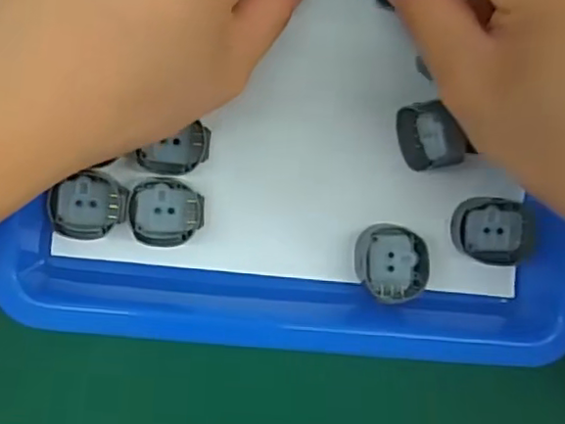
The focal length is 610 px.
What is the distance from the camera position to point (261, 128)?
0.24 metres

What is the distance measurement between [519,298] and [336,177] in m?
0.09

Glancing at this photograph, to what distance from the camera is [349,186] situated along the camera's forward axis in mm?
245

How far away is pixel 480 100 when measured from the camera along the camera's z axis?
18.3 cm

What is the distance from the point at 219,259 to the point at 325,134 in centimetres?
6.4

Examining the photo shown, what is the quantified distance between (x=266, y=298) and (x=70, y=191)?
0.302ft

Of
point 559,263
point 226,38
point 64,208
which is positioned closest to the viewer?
point 226,38

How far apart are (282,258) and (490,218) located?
0.08 m

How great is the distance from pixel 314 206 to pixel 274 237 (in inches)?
0.80

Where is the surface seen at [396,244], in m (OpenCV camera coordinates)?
(0.043, 0.012, 0.244)

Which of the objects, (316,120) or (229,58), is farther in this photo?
(316,120)

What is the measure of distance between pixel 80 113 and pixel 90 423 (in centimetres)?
20.4

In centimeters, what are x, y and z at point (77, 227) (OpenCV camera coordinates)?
(-7.6, 0.6, 22.0)

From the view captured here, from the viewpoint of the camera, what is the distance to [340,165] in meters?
0.24

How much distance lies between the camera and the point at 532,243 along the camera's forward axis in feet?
0.82

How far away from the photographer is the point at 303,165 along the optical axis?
242 millimetres

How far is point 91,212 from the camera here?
222mm

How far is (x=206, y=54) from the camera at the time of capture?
0.539 ft

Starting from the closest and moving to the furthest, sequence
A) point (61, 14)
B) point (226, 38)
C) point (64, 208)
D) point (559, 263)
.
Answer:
point (61, 14) → point (226, 38) → point (64, 208) → point (559, 263)

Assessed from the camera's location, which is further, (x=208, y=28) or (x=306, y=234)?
(x=306, y=234)

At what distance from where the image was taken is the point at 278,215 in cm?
24.4

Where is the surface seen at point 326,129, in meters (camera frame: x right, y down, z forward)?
(0.017, -0.033, 0.240)

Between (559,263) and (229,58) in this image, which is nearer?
(229,58)
